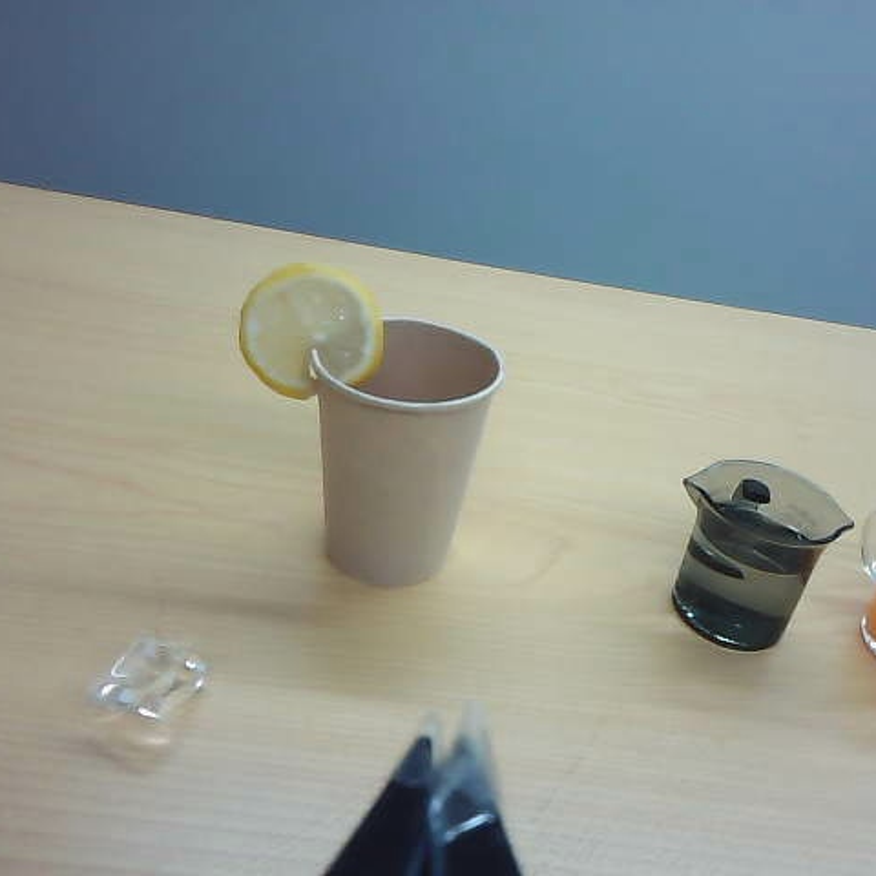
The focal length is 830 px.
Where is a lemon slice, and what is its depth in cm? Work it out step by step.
Pixel: (309, 327)
Opposite edges: (238, 331), (384, 331)
Apparent size = 384 - 238 = 146 px
Physical size ≈ 5.3 cm
Depth = focal length · physical size / apparent size = 830 · 5.3 / 146 = 30.1 cm
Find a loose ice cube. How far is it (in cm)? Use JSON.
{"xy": [146, 681], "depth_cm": 28.0}
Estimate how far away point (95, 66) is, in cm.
63.4
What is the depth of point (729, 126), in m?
0.655
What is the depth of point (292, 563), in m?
0.343
